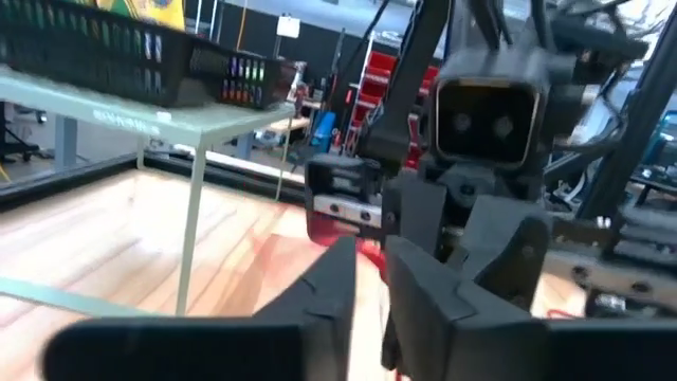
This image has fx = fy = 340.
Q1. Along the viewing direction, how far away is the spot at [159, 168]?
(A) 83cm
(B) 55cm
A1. B

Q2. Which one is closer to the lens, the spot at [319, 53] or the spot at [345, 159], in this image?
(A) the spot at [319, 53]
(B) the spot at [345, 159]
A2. B

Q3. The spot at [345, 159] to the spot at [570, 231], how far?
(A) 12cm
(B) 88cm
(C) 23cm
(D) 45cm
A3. A

